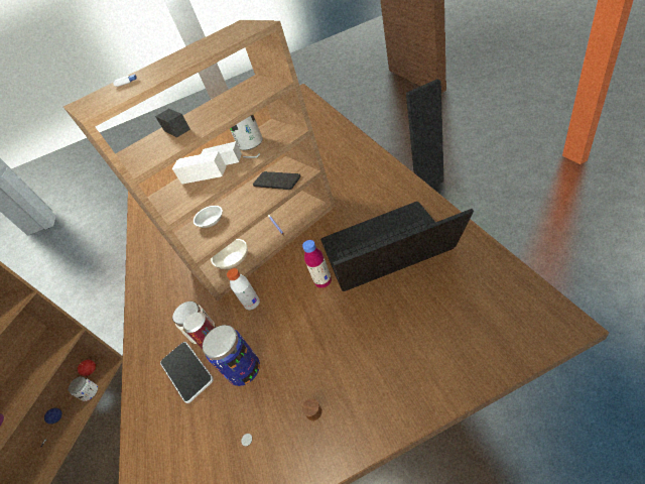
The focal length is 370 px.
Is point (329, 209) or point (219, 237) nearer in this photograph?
point (219, 237)

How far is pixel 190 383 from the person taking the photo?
862 millimetres

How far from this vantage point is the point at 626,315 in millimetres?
1395

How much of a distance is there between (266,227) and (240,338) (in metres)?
0.480

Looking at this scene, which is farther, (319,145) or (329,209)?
(319,145)

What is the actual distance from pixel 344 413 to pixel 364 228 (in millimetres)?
519

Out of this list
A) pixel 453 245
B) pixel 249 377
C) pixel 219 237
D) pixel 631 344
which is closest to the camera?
pixel 249 377

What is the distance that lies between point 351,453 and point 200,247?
614 mm

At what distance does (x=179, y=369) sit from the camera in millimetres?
898

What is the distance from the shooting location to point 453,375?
73.3 centimetres

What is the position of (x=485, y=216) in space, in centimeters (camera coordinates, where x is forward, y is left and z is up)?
(192.3, -85.0, 13.4)

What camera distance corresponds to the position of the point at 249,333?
3.056ft

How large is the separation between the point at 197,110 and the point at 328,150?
24.23 inches

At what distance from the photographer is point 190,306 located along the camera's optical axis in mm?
914

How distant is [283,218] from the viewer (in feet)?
3.939

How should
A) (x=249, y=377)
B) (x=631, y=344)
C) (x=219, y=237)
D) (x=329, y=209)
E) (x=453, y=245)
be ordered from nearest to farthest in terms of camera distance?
(x=249, y=377) → (x=453, y=245) → (x=219, y=237) → (x=329, y=209) → (x=631, y=344)

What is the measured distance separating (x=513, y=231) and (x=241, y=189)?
1369 mm

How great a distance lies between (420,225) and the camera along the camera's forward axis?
1026 millimetres

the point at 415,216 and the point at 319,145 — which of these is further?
the point at 319,145

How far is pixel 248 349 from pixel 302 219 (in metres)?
0.488

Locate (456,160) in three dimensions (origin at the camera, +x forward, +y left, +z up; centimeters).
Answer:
(230.7, -83.7, 50.8)

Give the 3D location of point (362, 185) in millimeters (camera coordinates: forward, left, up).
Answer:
(1244, -134, 192)

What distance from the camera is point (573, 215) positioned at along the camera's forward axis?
178.3 centimetres
